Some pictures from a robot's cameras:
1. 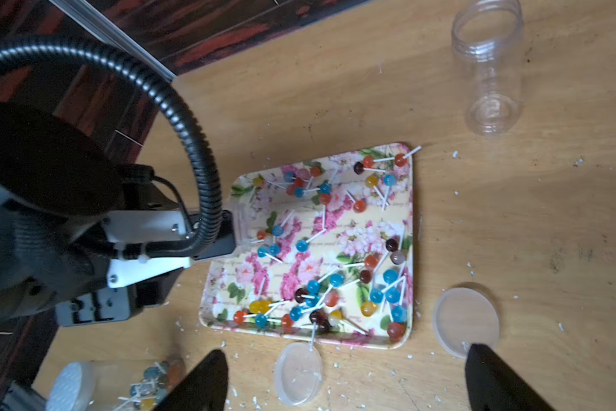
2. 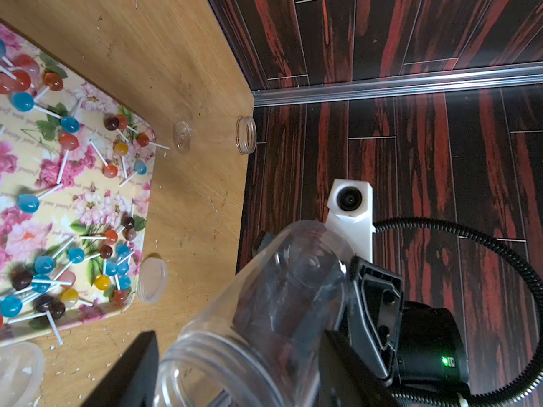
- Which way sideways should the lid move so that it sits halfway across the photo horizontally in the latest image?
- right
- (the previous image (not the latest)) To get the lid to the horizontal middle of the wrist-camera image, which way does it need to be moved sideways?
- left
